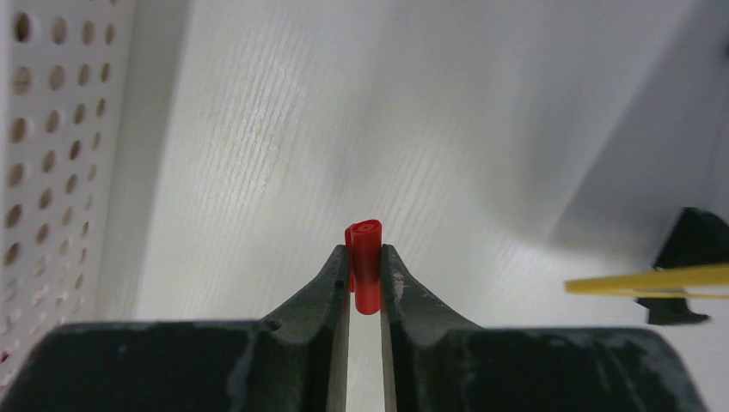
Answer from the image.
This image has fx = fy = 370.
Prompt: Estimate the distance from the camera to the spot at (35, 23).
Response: 10.9 cm

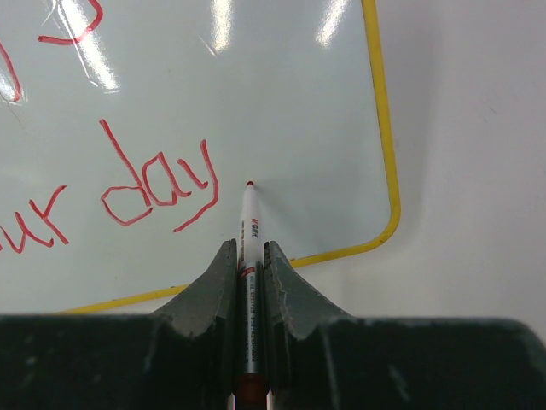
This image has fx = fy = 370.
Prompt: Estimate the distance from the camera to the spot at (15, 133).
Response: 19.3 cm

